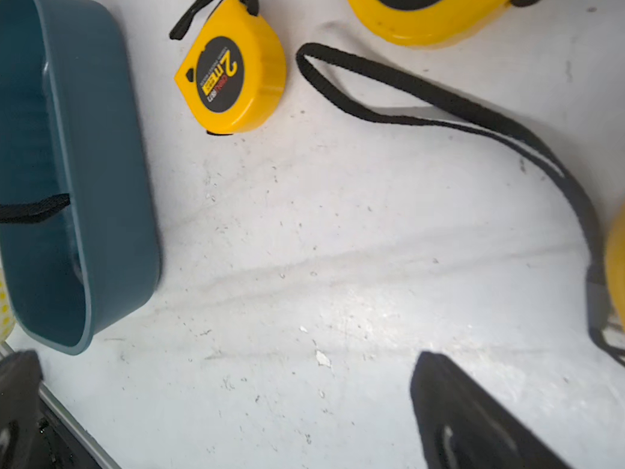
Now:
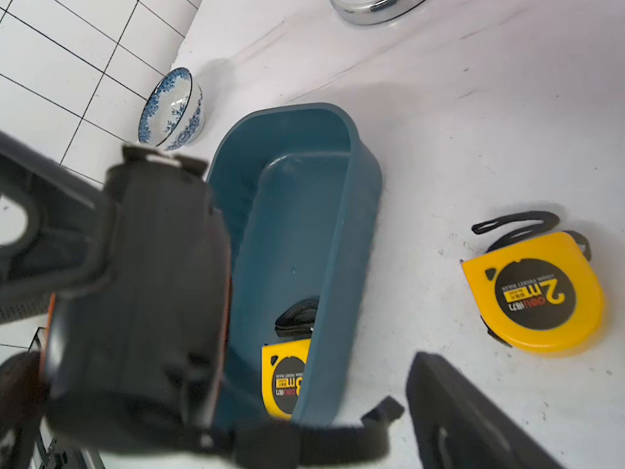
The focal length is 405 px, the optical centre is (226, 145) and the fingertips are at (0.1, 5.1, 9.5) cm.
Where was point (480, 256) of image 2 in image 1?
[184, 62]
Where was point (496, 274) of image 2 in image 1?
[194, 73]
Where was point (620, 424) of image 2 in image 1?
[318, 152]
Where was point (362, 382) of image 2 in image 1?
[168, 228]
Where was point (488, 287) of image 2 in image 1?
[193, 89]
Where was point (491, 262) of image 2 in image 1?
[188, 63]
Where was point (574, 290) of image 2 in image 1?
[240, 52]
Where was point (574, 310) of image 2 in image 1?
[244, 72]
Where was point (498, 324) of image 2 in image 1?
[208, 120]
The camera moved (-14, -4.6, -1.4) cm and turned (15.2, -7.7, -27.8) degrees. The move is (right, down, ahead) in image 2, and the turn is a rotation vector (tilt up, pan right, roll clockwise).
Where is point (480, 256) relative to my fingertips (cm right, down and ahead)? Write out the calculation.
Same point in image 1: (184, 62)
Lens distortion: small
Corrected for the turn = (184, 62) rotated by (-15.2, 7.7, 27.8) degrees = (254, 170)
Parallax in x = 254 - 480 = -226 px
Pixels from centre = 254 - 226 = 28 px
Depth = (focal length × move right - pixels from centre × move ahead) / parallax = (405 × (-14) - 28 × (-1.4)) / (-226) = (-5670 - (-39.2)) / (-226) = -5630.8 / (-226) = 24.9 cm
Right of the camera ≈ 15.7 cm
Down from the camera ≈ 6.4 cm
Offset = (right, down, depth) - fingertips = (15.7, 6.4, 24.9) - (0.1, 5.1, 9.5) = (15.6, 1.3, 15.4) cm
If I closed now, would that point be between the fingertips? no
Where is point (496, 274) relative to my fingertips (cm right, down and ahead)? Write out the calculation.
Same point in image 1: (194, 73)
Lens distortion: small
Corrected for the turn = (194, 73) rotated by (-15.2, 7.7, 27.8) degrees = (258, 184)
Parallax in x = 258 - 496 = -238 px
Pixels from centre = 258 - 226 = 32 px
Depth = (focal length × move right - pixels from centre × move ahead) / parallax = (405 × (-14) - 32 × (-1.4)) / (-238) = (-5670 - (-44.8)) / (-238) = -5625.2 / (-238) = 23.6 cm
Right of the camera ≈ 15.8 cm
Down from the camera ≈ 7.1 cm
Offset = (right, down, depth) - fingertips = (15.8, 7.1, 23.6) - (0.1, 5.1, 9.5) = (15.7, 2.0, 14.1) cm
If I closed now, would that point be between the fingertips? no
